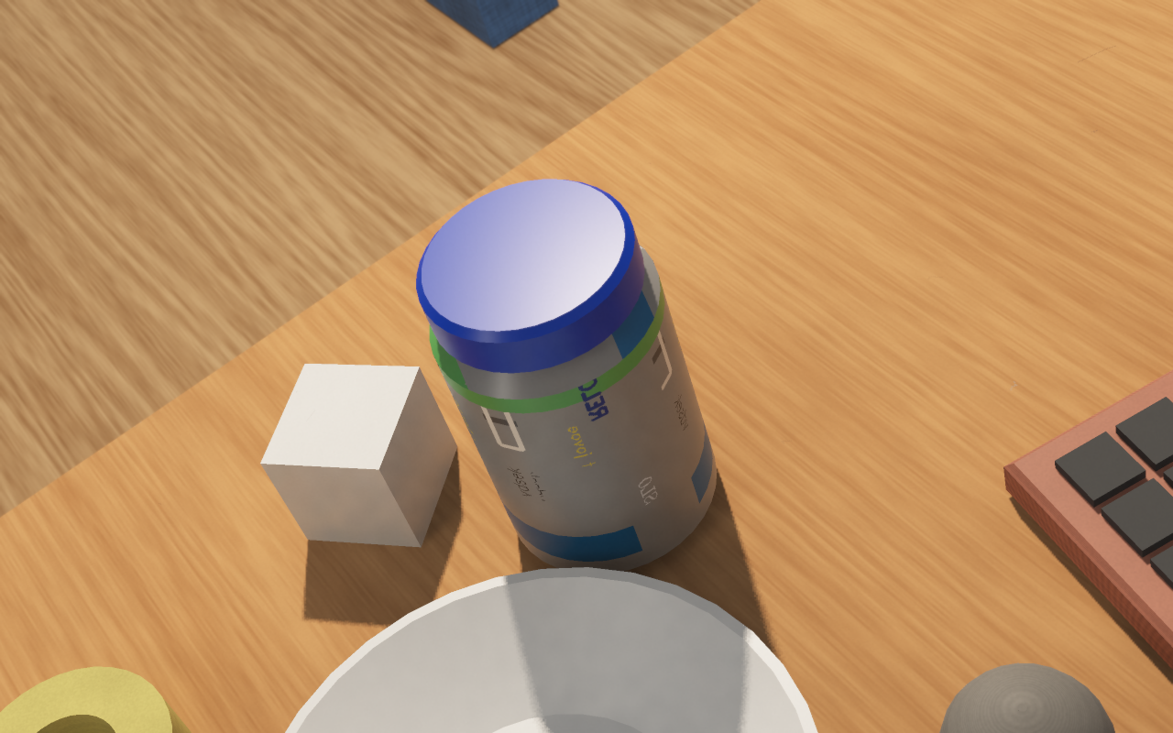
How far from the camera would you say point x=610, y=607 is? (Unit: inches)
Point x=610, y=607 appears at a camera distance of 17.5 inches.
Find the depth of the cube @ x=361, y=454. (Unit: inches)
Relative to the camera, the cube @ x=361, y=454 sits at a depth of 18.8 inches.
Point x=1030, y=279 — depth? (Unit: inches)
In this image, the depth of point x=1030, y=279 is roughly 20.1 inches.
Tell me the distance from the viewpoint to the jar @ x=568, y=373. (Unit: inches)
The distance from the camera to the jar @ x=568, y=373 is 16.3 inches.
